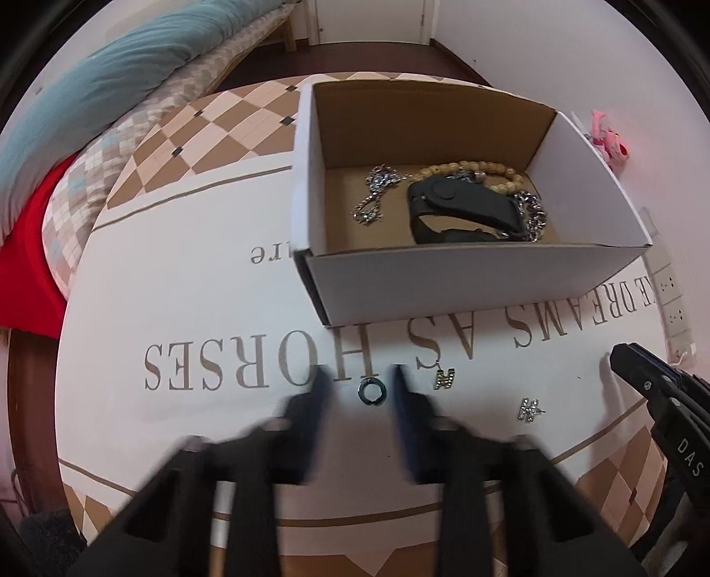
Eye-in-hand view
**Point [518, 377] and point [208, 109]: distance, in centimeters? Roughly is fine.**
Estimated: 40 centimeters.

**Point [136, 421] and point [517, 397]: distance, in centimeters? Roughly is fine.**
Estimated: 23 centimeters.

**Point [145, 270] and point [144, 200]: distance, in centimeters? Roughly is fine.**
Estimated: 8 centimeters.

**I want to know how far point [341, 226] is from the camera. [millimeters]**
Around 158 millimeters.

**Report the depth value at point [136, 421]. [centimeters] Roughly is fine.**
About 12 centimeters.

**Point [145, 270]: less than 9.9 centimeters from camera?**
no

